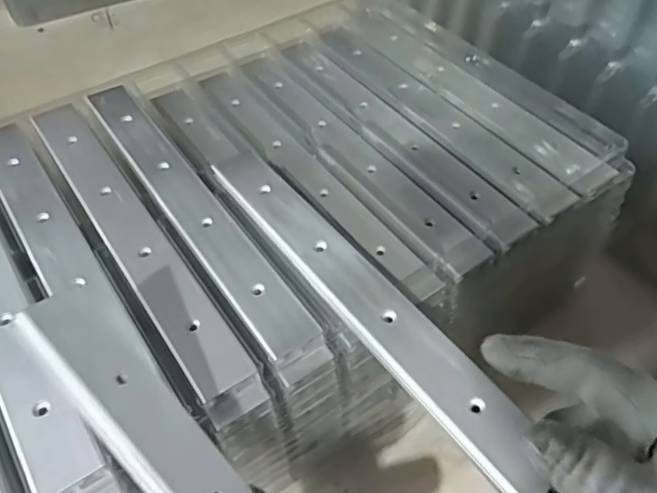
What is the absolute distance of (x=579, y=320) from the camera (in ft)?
1.44

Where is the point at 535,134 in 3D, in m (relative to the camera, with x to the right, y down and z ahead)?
(0.148, -0.080, 0.408)

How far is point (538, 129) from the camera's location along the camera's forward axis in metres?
0.41

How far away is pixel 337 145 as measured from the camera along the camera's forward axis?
405 millimetres

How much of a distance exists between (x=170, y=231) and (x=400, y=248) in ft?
0.45

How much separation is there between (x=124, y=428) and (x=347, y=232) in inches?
7.08

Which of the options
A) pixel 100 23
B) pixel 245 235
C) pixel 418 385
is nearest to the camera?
pixel 418 385

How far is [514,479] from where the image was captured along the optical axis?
228mm

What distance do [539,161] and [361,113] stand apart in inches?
5.17

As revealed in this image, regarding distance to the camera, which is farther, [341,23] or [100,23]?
[100,23]

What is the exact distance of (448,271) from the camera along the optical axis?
336mm

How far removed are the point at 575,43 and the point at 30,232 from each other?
1.328 ft

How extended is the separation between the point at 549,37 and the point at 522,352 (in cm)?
30.3

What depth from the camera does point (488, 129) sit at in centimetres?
41.4

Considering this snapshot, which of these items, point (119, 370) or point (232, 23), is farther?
point (232, 23)

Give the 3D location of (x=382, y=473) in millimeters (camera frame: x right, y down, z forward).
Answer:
(35, 148, 376)

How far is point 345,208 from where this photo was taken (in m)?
0.37

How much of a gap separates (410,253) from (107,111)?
23.5 cm

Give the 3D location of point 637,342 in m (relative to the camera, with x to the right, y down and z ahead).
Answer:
(0.230, 0.072, 0.424)

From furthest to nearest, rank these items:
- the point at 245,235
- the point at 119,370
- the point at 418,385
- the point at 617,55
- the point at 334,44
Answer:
1. the point at 334,44
2. the point at 617,55
3. the point at 245,235
4. the point at 418,385
5. the point at 119,370

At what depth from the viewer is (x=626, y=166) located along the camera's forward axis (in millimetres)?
383

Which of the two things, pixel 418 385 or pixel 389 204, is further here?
pixel 389 204

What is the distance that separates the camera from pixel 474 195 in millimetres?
373
